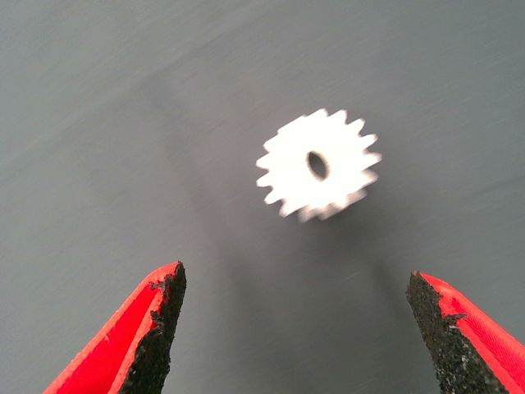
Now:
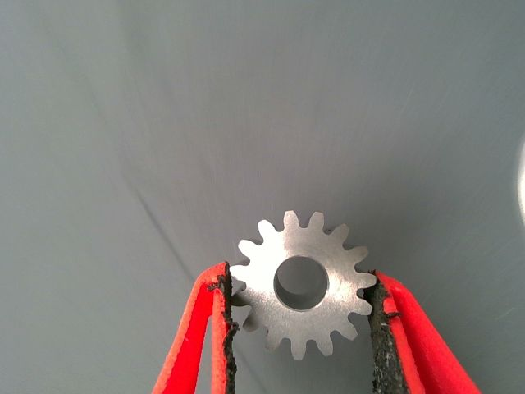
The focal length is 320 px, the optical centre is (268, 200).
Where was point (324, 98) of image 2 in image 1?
[393, 38]
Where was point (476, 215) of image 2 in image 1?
out of view
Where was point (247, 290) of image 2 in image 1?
moved
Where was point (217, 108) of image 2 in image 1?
[264, 30]
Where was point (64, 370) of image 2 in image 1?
[36, 315]
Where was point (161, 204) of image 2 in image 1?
[180, 134]
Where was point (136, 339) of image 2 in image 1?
[131, 288]
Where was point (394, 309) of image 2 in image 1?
on the gripper
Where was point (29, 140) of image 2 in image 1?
[17, 32]
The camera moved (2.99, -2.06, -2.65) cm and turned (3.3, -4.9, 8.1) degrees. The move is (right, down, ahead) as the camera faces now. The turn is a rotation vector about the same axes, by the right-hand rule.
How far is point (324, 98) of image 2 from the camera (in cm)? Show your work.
Match in image 1: (393, 38)
Lens distortion: small
Corrected for the turn = (393, 38) rotated by (-3.3, 4.9, -8.1) degrees = (398, 38)
Parallax in x = 398 - 324 = 74 px
Pixels from centre = 398 - 268 = 130 px
Depth = (focal length * move right - pixels from centre * move ahead) / parallax = (320 * 2.99 - 130 * (-2.65)) / 74 = (956.8 - (-344.5)) / 74 = 1301.3 / 74 = 17.6 cm
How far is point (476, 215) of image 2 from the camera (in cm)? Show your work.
Match in image 1: out of view, so can't triangulate
Depth ≈ 15.5 cm
